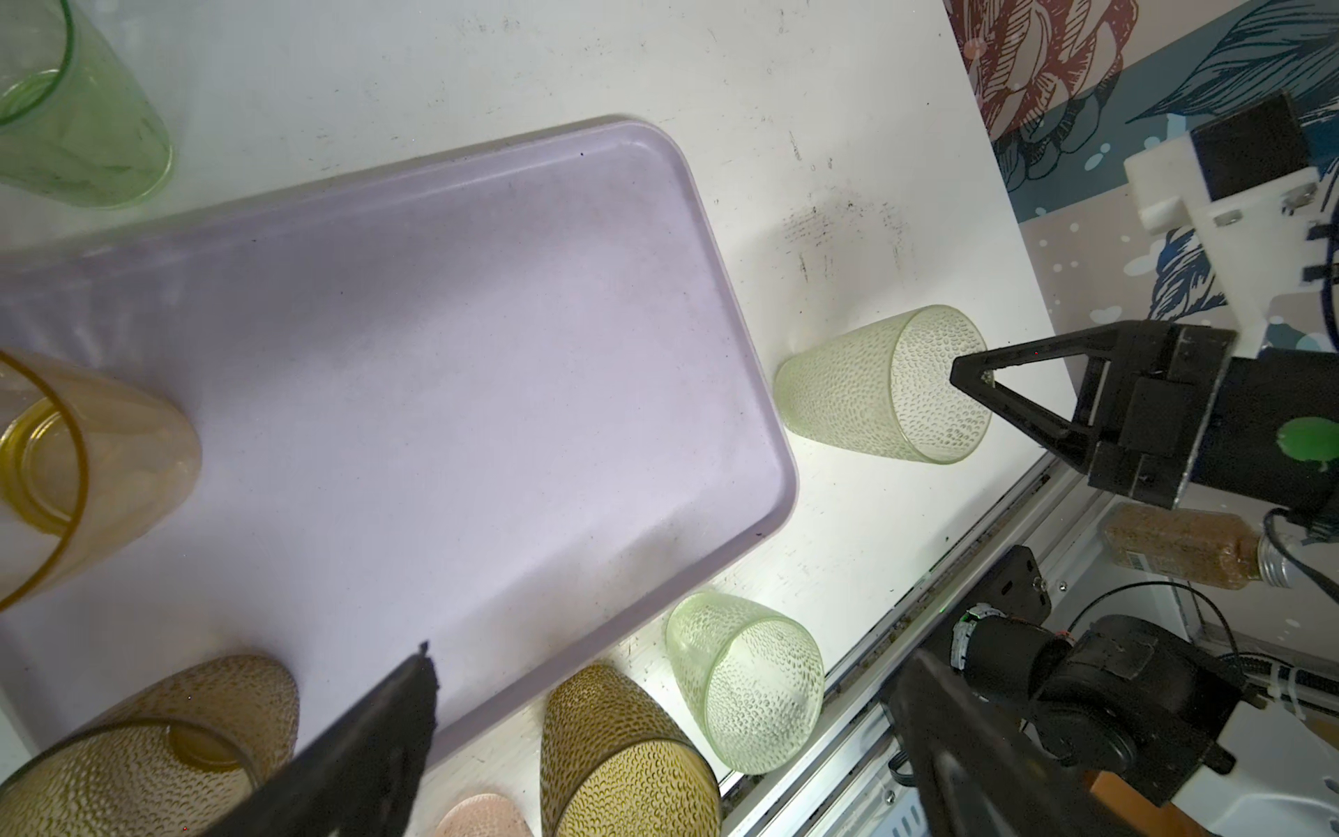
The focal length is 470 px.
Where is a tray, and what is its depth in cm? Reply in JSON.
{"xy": [448, 350], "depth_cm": 25.8}
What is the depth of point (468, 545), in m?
0.259
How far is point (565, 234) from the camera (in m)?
0.284
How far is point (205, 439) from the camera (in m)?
0.219
